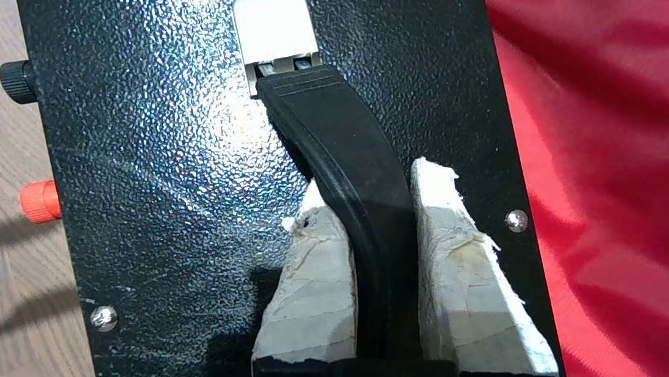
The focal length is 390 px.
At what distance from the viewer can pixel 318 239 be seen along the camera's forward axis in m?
0.099

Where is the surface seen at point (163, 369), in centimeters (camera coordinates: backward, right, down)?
(-14.0, -6.1, 6.4)

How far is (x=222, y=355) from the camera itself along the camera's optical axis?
0.467ft

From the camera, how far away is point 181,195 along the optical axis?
144 mm

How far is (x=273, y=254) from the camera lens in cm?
14.6

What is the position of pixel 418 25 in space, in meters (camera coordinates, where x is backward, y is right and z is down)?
(-0.159, 0.034, -0.066)

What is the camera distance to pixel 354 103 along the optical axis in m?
0.124

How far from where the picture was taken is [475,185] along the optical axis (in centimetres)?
15.7

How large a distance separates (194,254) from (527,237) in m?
0.130

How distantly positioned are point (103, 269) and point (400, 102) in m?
0.125

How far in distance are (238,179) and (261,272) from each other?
0.035 metres

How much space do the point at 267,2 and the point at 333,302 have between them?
0.104 meters

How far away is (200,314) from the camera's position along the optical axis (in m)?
0.142

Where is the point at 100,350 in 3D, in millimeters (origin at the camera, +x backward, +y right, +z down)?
(-137, -81, 56)

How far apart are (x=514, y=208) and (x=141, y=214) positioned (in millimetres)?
143

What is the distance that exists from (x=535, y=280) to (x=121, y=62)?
180mm

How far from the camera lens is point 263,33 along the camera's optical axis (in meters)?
0.133

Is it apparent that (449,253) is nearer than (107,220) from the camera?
Yes

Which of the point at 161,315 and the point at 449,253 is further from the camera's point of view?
the point at 161,315

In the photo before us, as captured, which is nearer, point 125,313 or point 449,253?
point 449,253

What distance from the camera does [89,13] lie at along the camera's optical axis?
14.7cm
